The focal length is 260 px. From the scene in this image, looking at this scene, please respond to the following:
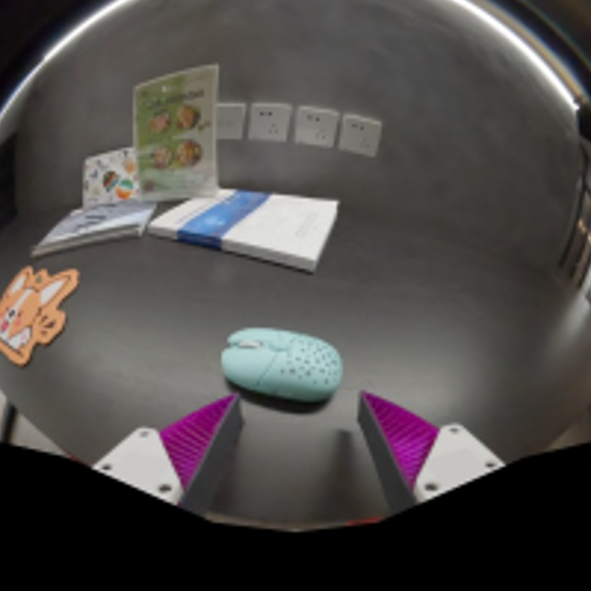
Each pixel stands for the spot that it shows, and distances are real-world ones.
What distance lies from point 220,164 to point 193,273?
352mm

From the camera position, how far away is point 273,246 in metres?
0.361

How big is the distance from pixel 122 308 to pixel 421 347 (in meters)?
0.353

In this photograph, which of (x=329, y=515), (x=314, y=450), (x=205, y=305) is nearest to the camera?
(x=329, y=515)

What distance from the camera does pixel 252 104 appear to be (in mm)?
450

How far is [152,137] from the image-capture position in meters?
0.422

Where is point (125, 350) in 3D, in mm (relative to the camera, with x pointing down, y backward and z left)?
(55, -215, 172)

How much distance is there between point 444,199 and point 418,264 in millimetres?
288

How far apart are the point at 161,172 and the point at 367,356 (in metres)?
0.554

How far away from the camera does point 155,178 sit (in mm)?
486

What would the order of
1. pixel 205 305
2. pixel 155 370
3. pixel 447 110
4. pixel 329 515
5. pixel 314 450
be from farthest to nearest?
pixel 447 110
pixel 205 305
pixel 155 370
pixel 314 450
pixel 329 515

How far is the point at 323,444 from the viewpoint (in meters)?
0.176

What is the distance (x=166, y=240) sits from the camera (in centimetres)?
39.2

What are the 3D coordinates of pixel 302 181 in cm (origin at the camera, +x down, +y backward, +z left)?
(-26.5, -56.1, -1.7)

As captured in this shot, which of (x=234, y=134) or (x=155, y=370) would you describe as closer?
(x=155, y=370)

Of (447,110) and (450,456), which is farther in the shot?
(447,110)

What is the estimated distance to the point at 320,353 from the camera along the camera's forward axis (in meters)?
0.210

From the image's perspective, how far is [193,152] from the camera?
0.452 meters

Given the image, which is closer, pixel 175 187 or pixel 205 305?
pixel 205 305

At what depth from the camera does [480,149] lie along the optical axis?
1.484ft

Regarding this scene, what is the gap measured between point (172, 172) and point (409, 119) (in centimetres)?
55.0

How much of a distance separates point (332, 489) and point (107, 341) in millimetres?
255

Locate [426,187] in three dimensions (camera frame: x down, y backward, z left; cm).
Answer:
(-27.0, -54.4, -32.8)
